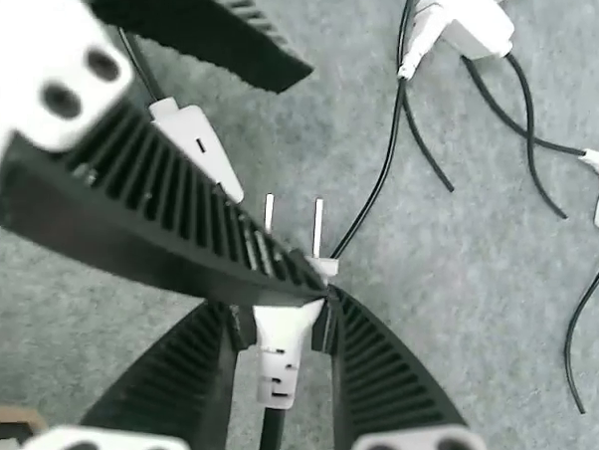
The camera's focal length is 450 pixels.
[request] Who is nearer to the camera, the spot at (433, 47) or the spot at (358, 310)?
[reply] the spot at (358, 310)
[request] Guess how far the plug @ (276, 363) is from the lens.
[reply] about 11.7 cm
[request] Looking at this photo, what's the depth of the spot at (530, 427)?
[reply] about 31.5 cm
[request] Is the spot at (303, 98) less than 50 cm away from where the picture was taken?
[reply] yes
[request] Tell me the depth offset from the spot at (86, 27) to the spot at (258, 234).
[reply] about 2.3 cm
[request] How much is the distance from the spot at (303, 98) to the plug @ (276, 363)?
[reply] about 16.3 cm
